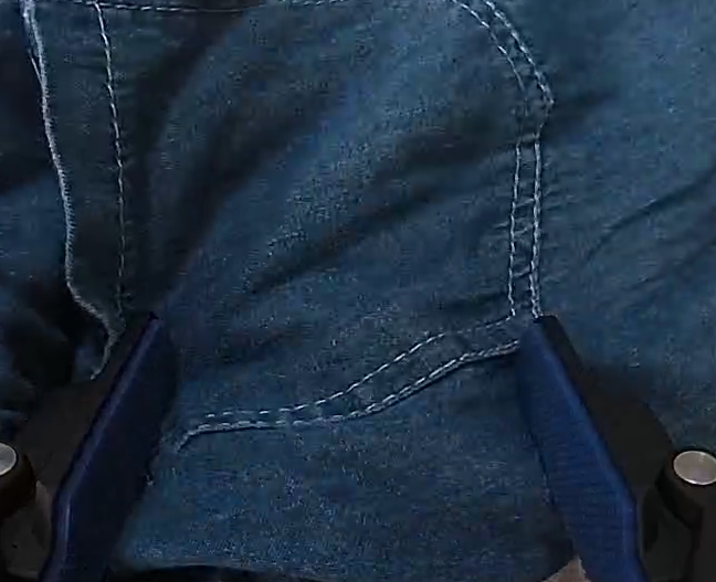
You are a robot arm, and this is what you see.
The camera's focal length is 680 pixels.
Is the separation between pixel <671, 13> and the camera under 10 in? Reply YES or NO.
YES
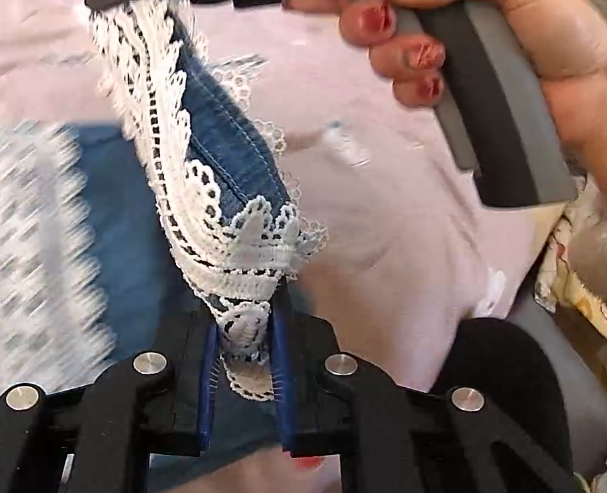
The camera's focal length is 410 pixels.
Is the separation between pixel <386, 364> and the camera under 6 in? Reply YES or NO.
NO
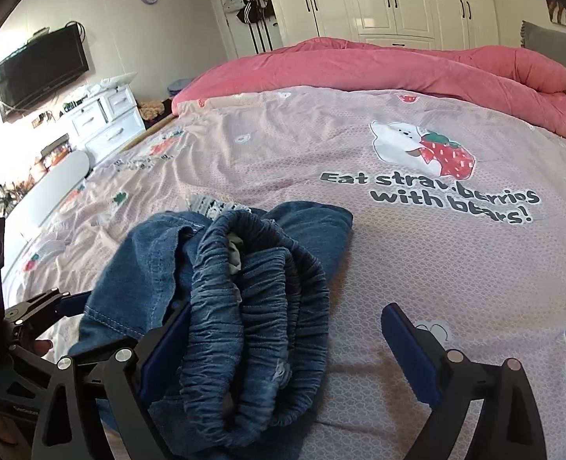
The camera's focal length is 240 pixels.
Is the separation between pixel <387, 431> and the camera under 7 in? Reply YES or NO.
YES
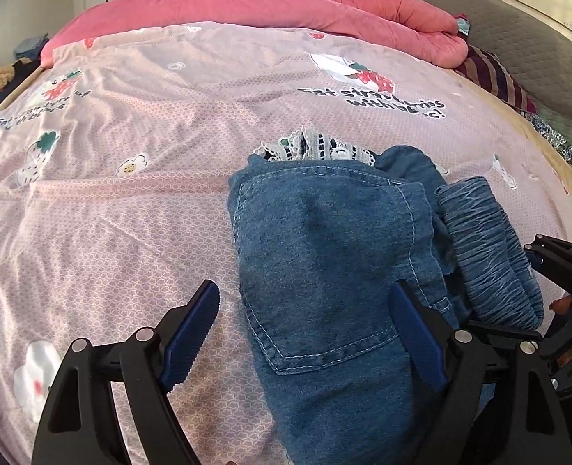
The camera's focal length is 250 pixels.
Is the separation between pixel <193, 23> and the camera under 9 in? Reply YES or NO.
NO
